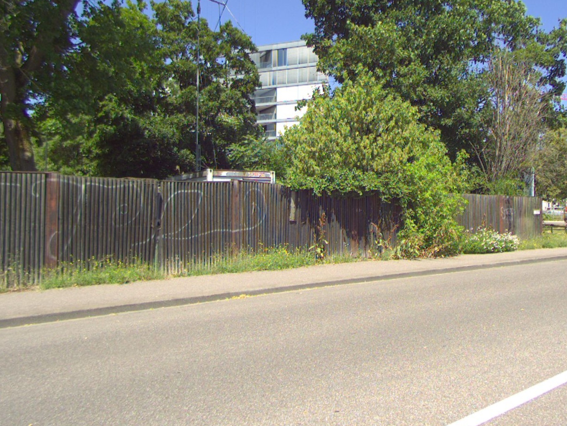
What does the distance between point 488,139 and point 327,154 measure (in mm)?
9566

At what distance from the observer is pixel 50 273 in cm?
866

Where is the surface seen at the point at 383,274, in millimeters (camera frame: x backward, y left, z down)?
(-10507, -2279, 1347)

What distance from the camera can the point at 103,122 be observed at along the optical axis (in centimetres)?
2724

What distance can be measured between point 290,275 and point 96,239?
4.00 meters

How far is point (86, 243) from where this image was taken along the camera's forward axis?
9.18 m

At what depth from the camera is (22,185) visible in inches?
336

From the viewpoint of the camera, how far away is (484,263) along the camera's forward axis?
12904 mm

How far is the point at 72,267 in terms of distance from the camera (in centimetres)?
881

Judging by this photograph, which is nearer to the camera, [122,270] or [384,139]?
[122,270]

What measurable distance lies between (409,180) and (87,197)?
11268 millimetres

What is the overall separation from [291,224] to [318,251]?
1077 mm

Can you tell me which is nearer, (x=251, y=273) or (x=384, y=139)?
(x=251, y=273)

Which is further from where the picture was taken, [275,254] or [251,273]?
[275,254]

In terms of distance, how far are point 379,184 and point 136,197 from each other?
7190 millimetres

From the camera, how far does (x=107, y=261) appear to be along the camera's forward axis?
894 centimetres

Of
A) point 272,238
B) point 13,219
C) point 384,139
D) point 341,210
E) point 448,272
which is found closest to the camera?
point 13,219

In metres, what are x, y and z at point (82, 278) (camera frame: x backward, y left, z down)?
(-8.82, 3.80, 1.18)

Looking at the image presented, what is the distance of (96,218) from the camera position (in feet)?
30.3

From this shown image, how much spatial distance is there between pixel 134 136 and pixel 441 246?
21962mm

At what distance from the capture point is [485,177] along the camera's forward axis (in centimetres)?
1941

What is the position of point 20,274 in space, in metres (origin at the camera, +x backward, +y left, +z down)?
(-8.45, 4.76, 1.07)

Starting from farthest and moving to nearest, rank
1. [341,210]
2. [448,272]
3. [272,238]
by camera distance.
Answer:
1. [341,210]
2. [272,238]
3. [448,272]
